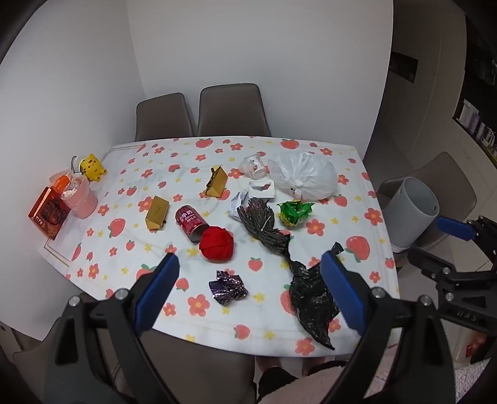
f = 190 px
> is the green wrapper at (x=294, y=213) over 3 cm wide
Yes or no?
yes
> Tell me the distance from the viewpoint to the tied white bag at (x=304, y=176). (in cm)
I'd say 49.2 cm.
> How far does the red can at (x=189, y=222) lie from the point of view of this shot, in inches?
The depth is 17.8 in.
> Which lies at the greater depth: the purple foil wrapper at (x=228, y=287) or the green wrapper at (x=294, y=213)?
The farther one is the green wrapper.
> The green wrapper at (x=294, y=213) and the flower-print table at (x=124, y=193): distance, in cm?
Roughly 62.5 cm in a straight line.
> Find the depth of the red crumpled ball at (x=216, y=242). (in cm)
It's roughly 41.4 cm from the lens.
